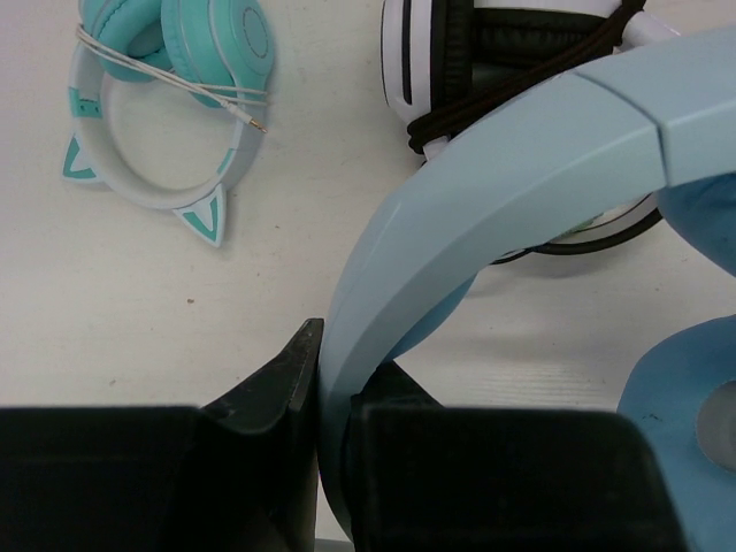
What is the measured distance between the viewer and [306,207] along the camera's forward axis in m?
0.36

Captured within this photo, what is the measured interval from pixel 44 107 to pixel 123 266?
0.17m

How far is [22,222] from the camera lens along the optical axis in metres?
0.44

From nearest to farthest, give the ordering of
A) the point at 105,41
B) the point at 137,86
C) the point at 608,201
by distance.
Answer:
the point at 608,201 → the point at 105,41 → the point at 137,86

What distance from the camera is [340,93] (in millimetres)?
351

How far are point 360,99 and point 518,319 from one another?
20.4 centimetres

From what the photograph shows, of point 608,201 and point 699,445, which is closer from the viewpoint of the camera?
point 608,201

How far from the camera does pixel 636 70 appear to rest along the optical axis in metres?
0.07

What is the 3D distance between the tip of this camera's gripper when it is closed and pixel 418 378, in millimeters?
215

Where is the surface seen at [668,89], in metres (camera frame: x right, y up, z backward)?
(0.044, 0.027, -0.063)

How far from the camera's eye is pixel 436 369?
0.34 metres

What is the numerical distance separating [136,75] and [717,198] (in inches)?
15.36

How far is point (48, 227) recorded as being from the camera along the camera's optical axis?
435 mm

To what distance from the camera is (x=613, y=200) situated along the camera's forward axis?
0.06 m

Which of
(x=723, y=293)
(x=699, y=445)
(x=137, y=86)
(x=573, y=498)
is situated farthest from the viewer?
(x=137, y=86)

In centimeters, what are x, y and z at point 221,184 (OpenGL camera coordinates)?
(-10.7, 7.5, -35.1)

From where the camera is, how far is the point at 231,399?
0.272 feet

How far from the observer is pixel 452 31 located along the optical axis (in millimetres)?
235

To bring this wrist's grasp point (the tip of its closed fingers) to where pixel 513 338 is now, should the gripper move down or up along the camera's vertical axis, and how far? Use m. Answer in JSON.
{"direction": "down", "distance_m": 0.026}

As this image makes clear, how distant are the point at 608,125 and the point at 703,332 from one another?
0.15 meters

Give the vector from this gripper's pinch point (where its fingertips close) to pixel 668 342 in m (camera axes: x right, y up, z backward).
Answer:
(0.132, -0.008, -0.033)

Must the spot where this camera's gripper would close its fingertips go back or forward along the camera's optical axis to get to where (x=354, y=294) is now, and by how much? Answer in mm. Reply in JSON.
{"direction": "back", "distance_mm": 63}

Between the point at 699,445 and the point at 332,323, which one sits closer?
the point at 332,323

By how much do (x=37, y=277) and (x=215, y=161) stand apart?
229 millimetres

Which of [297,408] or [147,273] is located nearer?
[297,408]

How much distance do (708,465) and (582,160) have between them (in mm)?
145

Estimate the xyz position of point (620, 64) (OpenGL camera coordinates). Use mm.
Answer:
(41, 34, -71)
